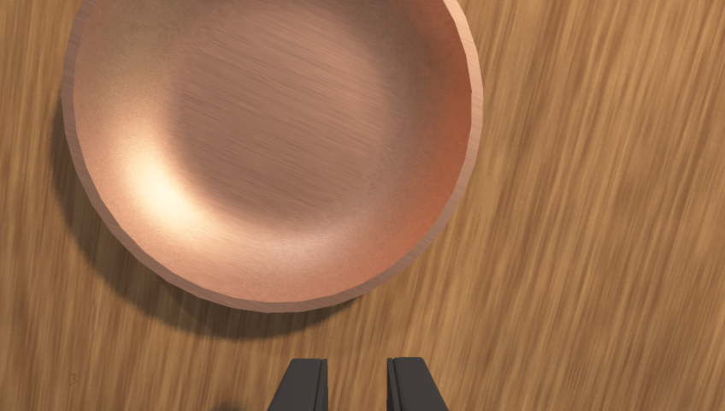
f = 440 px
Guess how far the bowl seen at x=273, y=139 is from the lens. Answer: approx. 5.2 inches
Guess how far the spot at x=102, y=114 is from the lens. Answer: approx. 4.7 inches
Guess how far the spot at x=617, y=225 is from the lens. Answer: approx. 5.6 inches
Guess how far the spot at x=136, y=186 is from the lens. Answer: approx. 4.9 inches
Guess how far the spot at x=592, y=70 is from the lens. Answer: approx. 5.4 inches
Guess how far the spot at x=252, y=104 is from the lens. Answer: approx. 5.2 inches
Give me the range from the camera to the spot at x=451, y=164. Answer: approx. 4.8 inches
